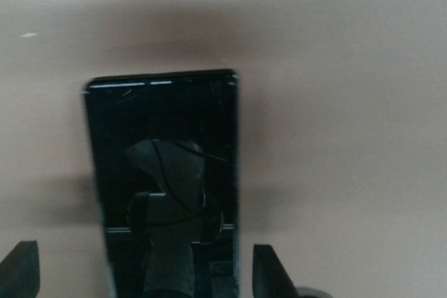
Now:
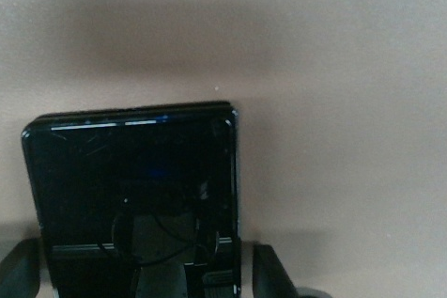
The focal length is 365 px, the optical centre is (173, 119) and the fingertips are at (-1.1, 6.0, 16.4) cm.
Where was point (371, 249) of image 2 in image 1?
[340, 208]
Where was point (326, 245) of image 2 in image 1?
[304, 202]
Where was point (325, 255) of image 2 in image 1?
[303, 211]
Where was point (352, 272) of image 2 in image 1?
[325, 228]
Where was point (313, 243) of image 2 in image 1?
[294, 199]
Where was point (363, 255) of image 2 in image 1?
[334, 213]
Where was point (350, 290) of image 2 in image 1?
[323, 246]
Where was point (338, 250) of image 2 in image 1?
[314, 207]
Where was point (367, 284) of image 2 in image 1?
[338, 240]
